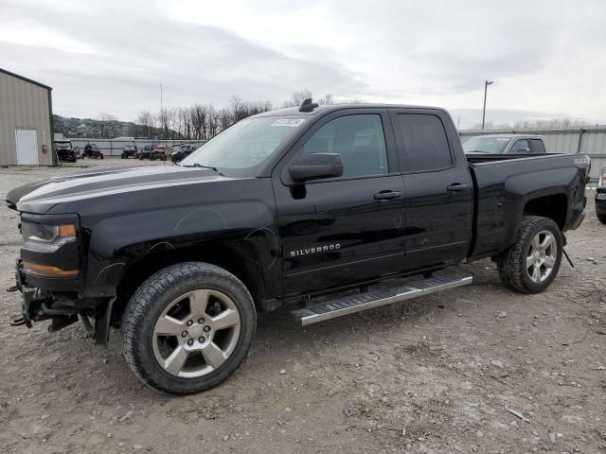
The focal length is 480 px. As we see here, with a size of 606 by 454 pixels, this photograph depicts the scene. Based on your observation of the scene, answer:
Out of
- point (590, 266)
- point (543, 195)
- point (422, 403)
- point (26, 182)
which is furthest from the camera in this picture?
point (26, 182)

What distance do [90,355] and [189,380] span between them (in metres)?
1.10

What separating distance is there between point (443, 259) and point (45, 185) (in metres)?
3.28

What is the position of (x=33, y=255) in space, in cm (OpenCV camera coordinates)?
(-158, 17, 280)

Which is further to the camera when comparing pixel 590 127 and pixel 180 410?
pixel 590 127

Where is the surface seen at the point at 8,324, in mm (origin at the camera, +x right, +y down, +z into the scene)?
(-2560, 853, 4168)

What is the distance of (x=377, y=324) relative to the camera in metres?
4.29

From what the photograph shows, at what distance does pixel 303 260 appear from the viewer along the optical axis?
3.44m

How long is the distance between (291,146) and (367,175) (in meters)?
0.69

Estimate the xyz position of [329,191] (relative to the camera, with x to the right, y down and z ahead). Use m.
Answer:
(0.19, -0.26, 3.50)

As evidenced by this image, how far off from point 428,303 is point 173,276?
286 cm

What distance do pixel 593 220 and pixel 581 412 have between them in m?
8.66

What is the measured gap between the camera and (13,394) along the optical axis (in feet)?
10.2

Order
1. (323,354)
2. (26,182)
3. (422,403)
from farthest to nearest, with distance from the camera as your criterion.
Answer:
1. (26,182)
2. (323,354)
3. (422,403)

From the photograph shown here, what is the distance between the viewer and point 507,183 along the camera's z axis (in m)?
4.62

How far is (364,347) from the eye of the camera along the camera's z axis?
3824 mm

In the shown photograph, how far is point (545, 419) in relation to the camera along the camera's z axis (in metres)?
2.86

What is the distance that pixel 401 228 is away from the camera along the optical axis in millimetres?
3893

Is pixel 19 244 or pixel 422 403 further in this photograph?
pixel 19 244

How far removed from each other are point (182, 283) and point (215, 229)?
39 centimetres

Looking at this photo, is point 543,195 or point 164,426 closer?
point 164,426

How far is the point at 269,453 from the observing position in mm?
2580

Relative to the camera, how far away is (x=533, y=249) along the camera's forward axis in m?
5.01
